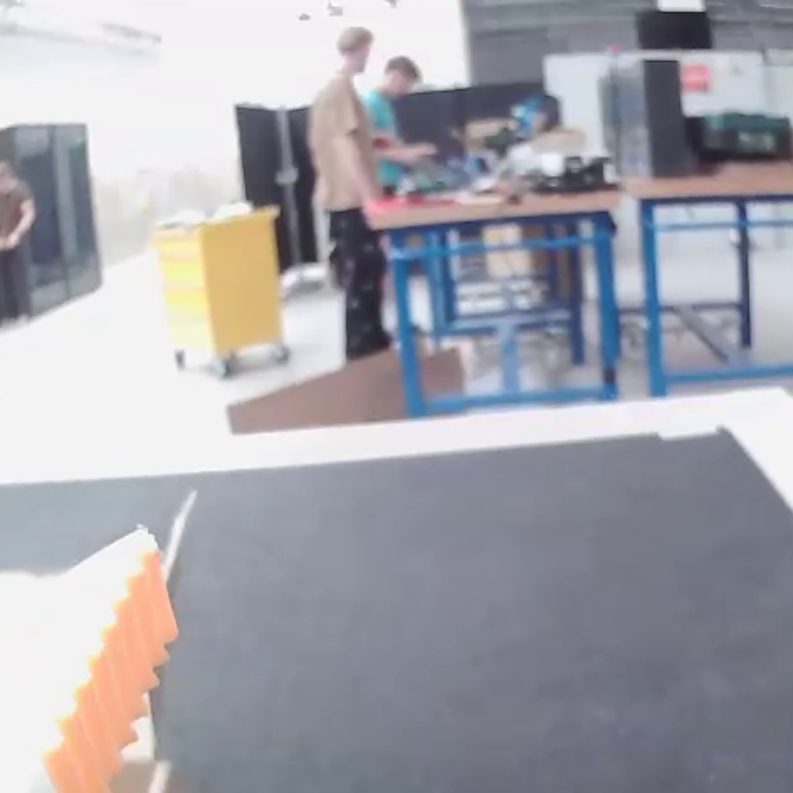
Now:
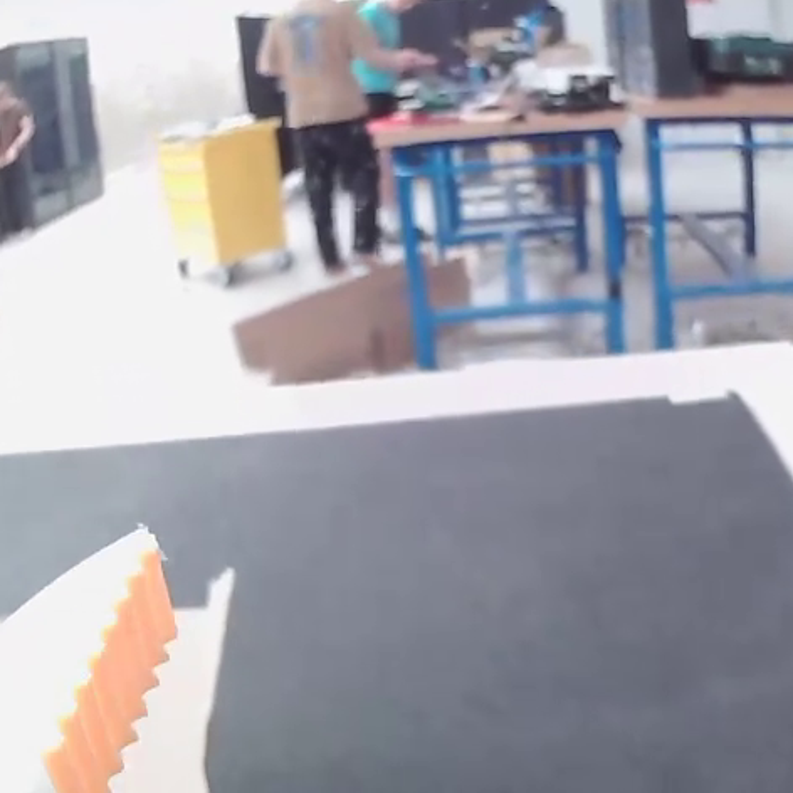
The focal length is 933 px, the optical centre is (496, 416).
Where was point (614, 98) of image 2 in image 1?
[608, 179]
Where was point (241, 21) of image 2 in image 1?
[239, 110]
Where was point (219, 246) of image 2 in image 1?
[215, 334]
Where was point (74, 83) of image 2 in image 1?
[74, 172]
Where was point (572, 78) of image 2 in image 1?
[566, 159]
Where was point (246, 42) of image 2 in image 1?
[244, 134]
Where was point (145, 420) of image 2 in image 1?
[135, 460]
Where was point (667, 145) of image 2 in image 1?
[662, 226]
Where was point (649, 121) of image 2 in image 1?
[643, 202]
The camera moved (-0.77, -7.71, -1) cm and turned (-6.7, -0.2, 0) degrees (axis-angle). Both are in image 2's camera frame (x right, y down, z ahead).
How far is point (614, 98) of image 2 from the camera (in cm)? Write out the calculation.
In image 1: (608, 179)
Lens distortion: too large to triangulate
Estimated depth ≈ 304.0 cm
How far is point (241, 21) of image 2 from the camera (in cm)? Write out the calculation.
In image 1: (239, 110)
Lens distortion: too large to triangulate
Estimated depth ≈ 701.7 cm
